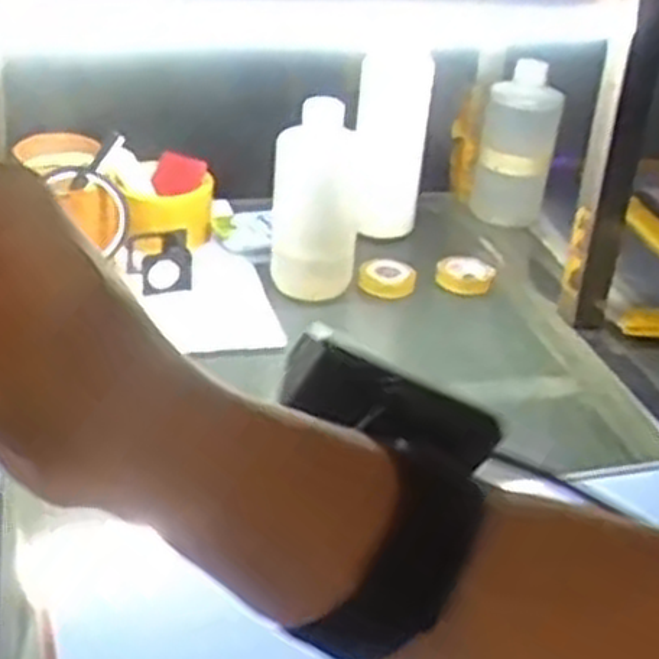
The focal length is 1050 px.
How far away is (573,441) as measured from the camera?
80.8 cm

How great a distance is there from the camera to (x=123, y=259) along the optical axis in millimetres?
958

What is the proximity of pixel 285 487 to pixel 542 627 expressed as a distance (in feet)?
0.314

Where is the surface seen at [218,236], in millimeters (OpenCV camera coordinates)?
(-107, -90, 1011)

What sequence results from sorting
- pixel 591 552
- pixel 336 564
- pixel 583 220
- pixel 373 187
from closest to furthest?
pixel 336 564
pixel 591 552
pixel 583 220
pixel 373 187

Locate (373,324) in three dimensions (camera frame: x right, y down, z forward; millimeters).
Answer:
(39, -5, 952)

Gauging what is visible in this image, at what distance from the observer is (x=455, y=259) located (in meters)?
1.044

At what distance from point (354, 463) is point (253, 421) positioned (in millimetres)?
31

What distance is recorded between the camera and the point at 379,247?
1062 mm

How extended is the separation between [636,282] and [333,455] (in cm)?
81.1

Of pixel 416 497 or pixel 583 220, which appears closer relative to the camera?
pixel 416 497

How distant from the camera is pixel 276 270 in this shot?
974 millimetres

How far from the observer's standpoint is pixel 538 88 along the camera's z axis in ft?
3.611

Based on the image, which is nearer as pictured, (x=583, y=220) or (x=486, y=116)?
(x=583, y=220)

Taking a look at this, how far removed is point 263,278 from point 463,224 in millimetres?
277

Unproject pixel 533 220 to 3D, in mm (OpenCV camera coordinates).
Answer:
(221, -119, 1159)

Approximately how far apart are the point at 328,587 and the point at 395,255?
2.504ft

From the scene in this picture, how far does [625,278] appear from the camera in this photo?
1.035 meters

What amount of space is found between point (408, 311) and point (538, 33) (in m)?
0.315

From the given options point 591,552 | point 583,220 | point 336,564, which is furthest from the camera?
point 583,220

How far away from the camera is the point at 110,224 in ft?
2.975

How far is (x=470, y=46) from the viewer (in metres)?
1.197
